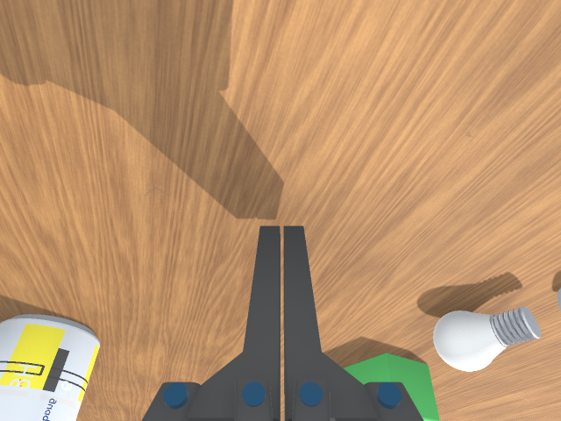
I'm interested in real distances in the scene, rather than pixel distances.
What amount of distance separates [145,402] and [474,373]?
0.953ft

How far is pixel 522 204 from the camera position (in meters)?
0.120

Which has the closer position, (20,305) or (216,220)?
(216,220)

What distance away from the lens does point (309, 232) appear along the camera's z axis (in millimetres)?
135

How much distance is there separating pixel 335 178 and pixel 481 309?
4.69 inches

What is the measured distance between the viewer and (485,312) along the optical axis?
0.184 meters

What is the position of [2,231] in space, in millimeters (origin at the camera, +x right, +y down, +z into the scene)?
(-104, 8, 140)

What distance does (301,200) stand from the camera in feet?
0.398

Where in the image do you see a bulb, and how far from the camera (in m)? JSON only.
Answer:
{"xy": [481, 336], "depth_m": 0.163}

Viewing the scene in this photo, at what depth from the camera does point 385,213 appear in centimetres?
12.6

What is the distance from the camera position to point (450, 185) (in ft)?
0.374

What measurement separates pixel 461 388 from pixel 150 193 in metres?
0.290

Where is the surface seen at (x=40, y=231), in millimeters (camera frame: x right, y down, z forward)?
(-89, 8, 140)

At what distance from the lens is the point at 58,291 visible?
178 millimetres

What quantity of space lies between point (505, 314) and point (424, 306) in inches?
1.30

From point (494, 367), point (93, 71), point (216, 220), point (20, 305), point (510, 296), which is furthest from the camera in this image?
point (494, 367)

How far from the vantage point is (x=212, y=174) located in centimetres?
11.3

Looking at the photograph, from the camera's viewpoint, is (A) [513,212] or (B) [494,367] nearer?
(A) [513,212]
